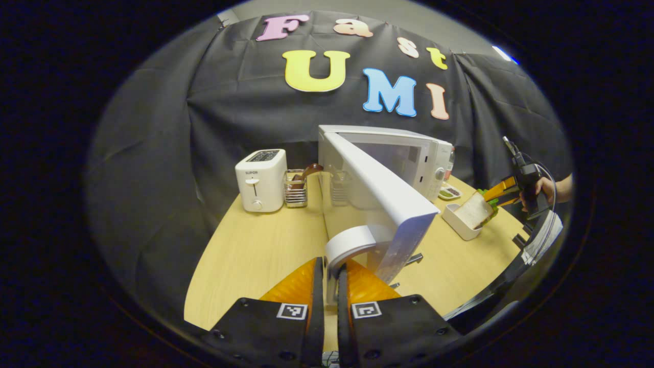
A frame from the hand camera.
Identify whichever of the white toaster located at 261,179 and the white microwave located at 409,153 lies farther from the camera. The white microwave.
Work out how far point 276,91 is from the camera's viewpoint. 0.621 meters.
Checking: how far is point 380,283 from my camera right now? 0.095 meters.
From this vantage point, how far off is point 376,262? 0.118 meters.
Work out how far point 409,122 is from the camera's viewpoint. 0.844 meters.
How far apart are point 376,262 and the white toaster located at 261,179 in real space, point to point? 0.398 meters.
